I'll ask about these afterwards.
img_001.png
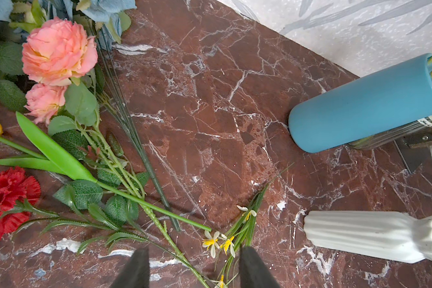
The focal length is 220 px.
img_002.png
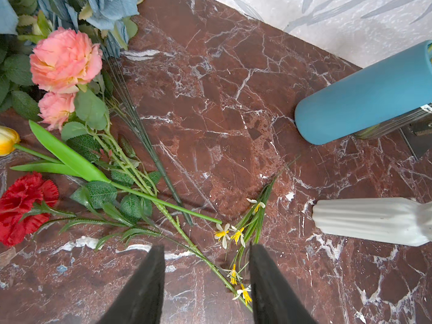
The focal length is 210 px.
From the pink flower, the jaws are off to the right as seen in the photo.
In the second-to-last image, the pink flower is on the left.
